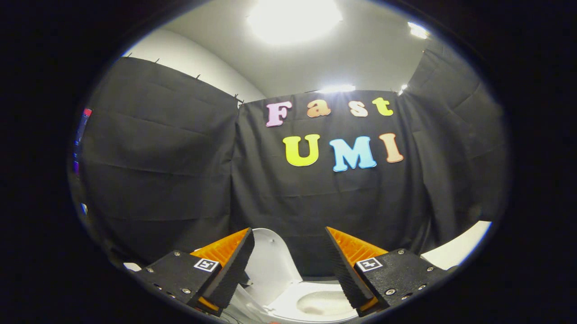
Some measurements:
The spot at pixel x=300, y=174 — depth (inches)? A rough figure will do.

The camera is 47 inches from the spot at pixel x=300, y=174.

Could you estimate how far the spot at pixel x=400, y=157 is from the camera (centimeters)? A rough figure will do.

102 centimeters.

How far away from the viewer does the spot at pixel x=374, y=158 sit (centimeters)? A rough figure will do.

It's roughly 107 centimeters from the lens.

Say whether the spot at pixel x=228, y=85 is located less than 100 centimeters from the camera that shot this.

No

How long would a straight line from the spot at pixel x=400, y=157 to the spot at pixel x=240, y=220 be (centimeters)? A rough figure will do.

Around 147 centimeters.

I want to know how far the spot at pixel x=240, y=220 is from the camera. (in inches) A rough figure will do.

43 inches, roughly.

